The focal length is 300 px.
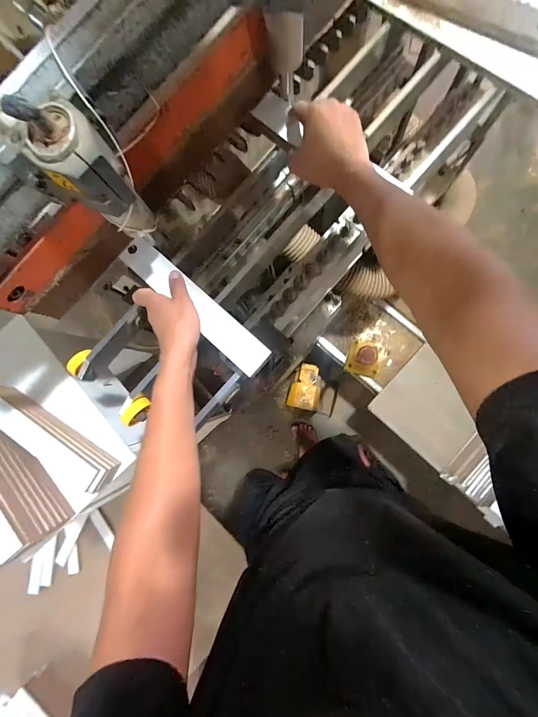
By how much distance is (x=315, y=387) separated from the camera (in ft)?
4.29

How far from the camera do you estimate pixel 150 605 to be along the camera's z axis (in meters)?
0.25

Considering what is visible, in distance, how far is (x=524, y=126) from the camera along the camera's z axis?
1.38 meters

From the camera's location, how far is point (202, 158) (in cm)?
43.4

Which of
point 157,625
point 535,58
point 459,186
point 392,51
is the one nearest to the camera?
point 157,625

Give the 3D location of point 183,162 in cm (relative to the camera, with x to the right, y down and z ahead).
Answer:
(-11.7, -26.6, 40.9)

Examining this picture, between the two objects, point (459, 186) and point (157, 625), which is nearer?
point (157, 625)

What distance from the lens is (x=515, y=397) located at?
178 millimetres

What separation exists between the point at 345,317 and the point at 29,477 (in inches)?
39.49

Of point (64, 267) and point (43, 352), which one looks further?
point (43, 352)

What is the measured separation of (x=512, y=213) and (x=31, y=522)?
2.03 metres

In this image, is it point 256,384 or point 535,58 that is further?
point 256,384

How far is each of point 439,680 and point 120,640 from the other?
23.0 cm

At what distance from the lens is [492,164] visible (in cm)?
147.8

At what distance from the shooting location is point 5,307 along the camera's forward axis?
365 mm

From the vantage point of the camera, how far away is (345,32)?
481mm

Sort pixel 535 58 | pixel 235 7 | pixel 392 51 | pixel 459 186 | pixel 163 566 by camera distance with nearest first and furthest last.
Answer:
pixel 163 566, pixel 235 7, pixel 535 58, pixel 392 51, pixel 459 186

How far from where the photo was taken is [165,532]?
289mm

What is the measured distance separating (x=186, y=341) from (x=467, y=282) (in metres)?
0.30

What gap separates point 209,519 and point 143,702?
1.14 m

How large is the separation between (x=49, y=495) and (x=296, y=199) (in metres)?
0.77

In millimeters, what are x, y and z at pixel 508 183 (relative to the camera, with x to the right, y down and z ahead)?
(1140, -833, 1434)

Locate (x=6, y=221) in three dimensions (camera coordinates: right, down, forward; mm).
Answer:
(-263, -137, 302)
